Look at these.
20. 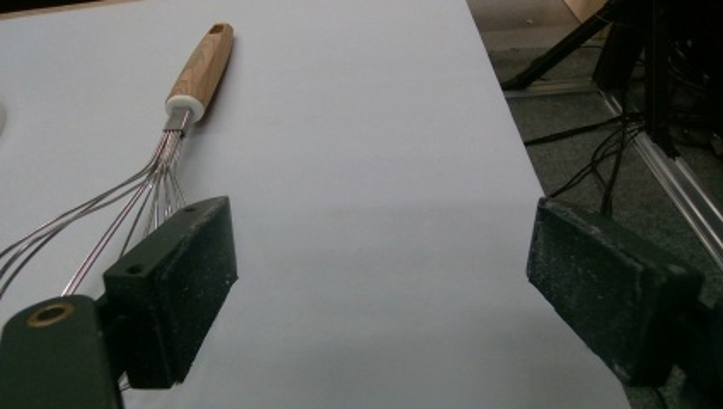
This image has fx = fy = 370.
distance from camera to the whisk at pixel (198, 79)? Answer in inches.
It's about 8.2 inches away.
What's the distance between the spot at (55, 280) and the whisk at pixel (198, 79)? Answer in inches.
Approximately 4.8 inches.
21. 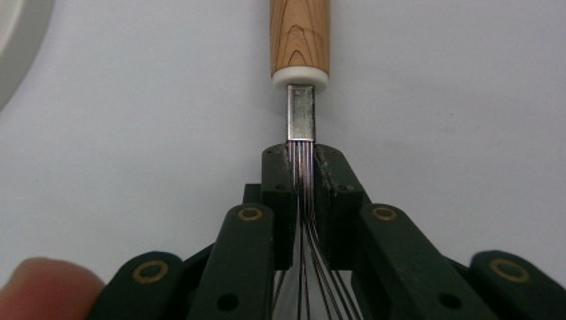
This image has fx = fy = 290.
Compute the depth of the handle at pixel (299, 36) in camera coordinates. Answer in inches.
About 3.6 inches.
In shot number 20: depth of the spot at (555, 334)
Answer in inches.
Estimated at 4.5 inches.
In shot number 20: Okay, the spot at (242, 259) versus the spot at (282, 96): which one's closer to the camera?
Closer: the spot at (242, 259)
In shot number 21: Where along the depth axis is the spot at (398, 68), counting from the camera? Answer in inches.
The spot at (398, 68) sits about 4.7 inches away.
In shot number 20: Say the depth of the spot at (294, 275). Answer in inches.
About 5.5 inches.
